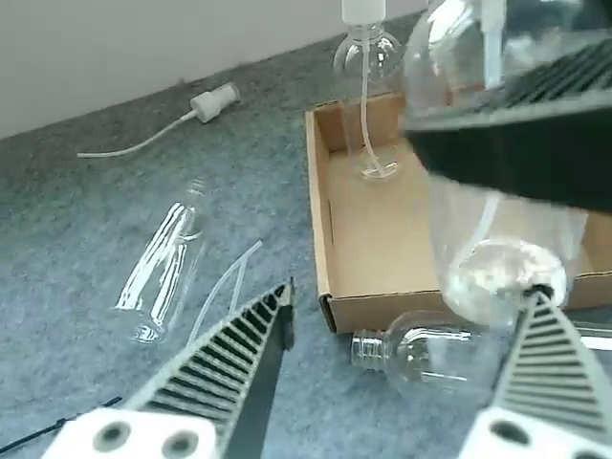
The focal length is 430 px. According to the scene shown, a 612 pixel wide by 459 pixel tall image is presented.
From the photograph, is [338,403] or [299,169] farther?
[299,169]

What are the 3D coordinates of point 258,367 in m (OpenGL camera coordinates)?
(-0.010, -0.030, -0.094)

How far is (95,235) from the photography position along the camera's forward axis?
320mm

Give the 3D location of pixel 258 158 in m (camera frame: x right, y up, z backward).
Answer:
(-0.037, 0.056, -0.340)

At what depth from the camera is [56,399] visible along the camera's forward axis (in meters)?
0.244

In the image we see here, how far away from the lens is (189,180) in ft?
1.112

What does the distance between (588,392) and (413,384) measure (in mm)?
139

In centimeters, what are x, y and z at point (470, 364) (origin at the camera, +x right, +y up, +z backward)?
(7.3, -5.9, -19.1)

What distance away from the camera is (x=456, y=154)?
77mm

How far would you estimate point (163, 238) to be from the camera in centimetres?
30.5

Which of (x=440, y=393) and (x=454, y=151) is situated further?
(x=440, y=393)

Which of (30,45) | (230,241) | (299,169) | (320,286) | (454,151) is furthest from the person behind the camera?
(30,45)

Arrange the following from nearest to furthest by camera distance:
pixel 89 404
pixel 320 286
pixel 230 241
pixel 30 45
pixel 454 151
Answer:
pixel 454 151 < pixel 320 286 < pixel 89 404 < pixel 230 241 < pixel 30 45

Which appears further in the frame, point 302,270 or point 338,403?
point 302,270

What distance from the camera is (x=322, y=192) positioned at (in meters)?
0.264

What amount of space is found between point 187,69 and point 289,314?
0.376 meters

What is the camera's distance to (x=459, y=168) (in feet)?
0.260

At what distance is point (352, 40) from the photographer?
0.768ft

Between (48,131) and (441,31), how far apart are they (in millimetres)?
438

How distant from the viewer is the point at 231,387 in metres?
0.087

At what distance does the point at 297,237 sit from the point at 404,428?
0.130 metres

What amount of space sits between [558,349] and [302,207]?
222 mm

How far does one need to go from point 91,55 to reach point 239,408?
411 mm
